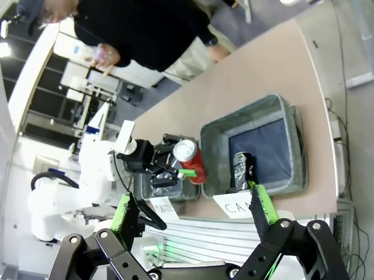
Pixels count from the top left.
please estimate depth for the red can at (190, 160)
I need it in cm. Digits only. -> 44.7
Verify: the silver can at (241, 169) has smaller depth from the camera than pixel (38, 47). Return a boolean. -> true
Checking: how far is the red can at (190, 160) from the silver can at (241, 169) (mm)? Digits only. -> 168
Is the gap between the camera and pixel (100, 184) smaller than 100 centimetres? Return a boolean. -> true
